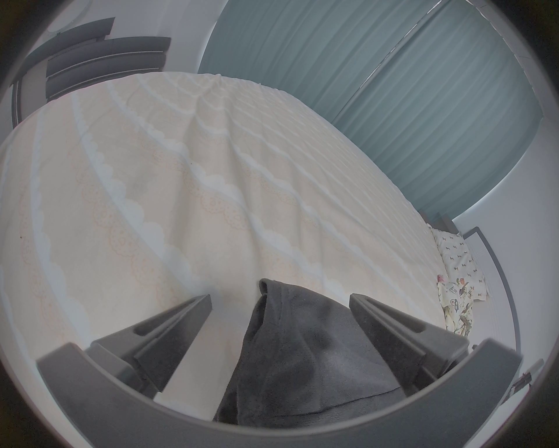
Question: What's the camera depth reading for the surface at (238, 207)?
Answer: 0.129 m

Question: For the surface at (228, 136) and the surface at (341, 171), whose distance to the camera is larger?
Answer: the surface at (341, 171)

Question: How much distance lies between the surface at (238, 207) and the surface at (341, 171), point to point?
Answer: 0.332 m

